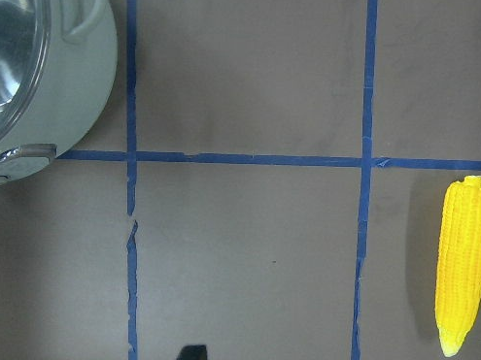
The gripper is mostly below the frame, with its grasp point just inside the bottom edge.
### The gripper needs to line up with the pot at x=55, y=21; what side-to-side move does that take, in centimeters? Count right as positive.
-19.9

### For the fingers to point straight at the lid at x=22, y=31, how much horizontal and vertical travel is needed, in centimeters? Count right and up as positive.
-28.2, 17.8

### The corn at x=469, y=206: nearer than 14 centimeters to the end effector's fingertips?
no

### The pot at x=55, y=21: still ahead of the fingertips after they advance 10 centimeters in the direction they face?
yes

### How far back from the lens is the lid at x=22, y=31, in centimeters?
41.9

